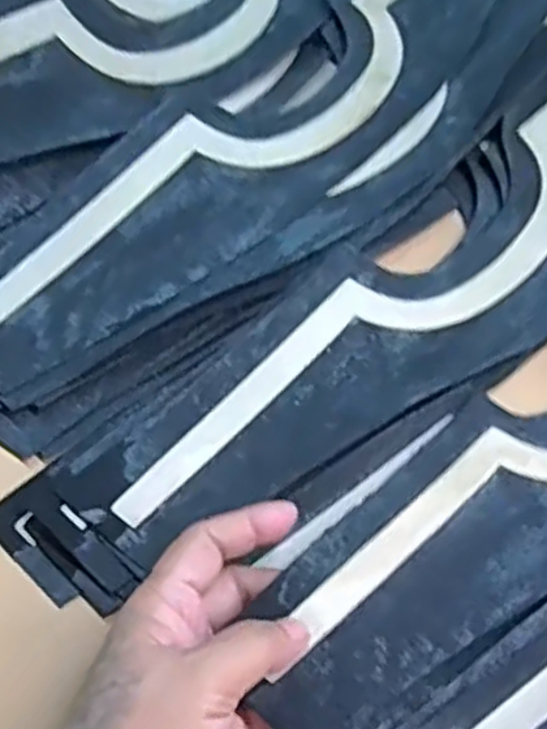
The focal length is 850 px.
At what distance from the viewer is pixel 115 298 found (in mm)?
391

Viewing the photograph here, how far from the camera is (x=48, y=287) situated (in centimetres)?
38.7

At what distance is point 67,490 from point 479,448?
17.5 centimetres

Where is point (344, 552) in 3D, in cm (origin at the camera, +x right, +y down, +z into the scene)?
(2.7, 7.2, 31.8)

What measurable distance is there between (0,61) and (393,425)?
23.9 centimetres

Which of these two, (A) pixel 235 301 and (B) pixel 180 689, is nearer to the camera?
(B) pixel 180 689

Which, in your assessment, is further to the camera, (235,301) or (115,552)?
(235,301)

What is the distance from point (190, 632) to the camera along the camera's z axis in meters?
0.280

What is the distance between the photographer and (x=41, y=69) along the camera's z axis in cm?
41.7

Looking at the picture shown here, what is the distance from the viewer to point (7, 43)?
40.5 centimetres

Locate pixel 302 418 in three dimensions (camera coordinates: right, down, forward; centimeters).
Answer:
(1.3, 2.4, 37.1)

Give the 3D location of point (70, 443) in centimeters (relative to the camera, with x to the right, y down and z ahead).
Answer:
(-8.8, 3.5, 36.6)

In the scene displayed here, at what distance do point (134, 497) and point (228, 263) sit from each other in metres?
0.124

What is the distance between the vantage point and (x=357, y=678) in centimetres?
29.4

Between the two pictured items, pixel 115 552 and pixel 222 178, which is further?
pixel 222 178

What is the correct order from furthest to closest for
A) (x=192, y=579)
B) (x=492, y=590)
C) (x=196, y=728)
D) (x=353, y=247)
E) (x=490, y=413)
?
(x=353, y=247) → (x=490, y=413) → (x=492, y=590) → (x=192, y=579) → (x=196, y=728)

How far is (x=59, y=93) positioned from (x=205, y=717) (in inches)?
11.91

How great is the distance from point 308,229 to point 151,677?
23.7cm

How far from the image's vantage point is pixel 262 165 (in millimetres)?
436

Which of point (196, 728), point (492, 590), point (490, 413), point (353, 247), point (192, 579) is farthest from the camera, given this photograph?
point (353, 247)

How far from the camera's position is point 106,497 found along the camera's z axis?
0.343 metres

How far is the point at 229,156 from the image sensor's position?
1.418ft

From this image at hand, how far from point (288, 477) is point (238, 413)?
37 millimetres
